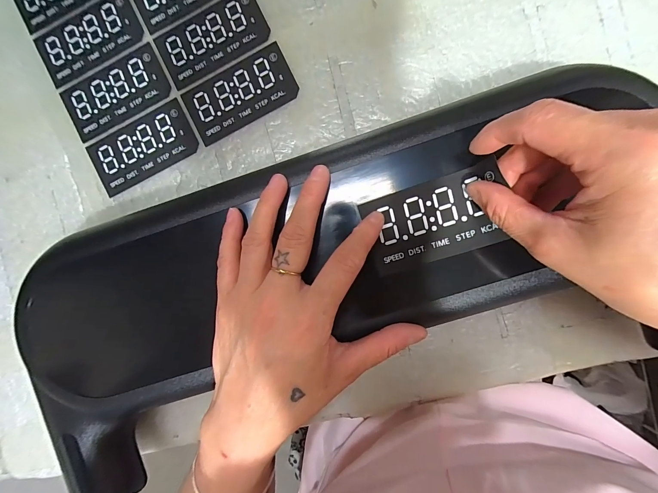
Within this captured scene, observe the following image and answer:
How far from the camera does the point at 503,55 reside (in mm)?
230

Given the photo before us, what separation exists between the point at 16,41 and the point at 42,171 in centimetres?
11.6

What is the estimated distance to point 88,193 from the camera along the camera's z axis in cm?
25.9

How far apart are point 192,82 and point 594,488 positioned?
0.358 meters

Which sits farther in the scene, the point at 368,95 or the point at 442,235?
the point at 368,95

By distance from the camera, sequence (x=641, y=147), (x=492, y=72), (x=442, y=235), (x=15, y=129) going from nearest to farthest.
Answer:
(x=641, y=147) → (x=442, y=235) → (x=492, y=72) → (x=15, y=129)

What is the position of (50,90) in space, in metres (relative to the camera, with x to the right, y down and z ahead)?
(-0.243, -0.136, 0.257)

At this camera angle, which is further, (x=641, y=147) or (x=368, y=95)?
(x=368, y=95)

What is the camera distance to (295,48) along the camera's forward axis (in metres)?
0.241

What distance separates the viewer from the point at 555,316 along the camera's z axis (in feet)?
0.764

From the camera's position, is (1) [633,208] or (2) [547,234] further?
(2) [547,234]

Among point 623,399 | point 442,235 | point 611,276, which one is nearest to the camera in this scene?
point 611,276

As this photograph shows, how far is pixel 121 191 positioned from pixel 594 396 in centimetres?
101.0

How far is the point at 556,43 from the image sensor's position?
0.225 m

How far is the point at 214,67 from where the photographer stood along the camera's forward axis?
24.7 cm

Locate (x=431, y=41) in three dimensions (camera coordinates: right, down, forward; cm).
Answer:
(8.1, -16.2, 23.4)

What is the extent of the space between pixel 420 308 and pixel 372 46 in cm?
20.7

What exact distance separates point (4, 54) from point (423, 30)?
36.1 centimetres

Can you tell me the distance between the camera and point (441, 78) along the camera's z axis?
23.4 centimetres

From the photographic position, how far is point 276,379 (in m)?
0.159

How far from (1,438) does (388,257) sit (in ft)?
1.252

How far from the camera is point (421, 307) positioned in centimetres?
19.3

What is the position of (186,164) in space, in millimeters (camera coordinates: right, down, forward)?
(-123, -70, 253)
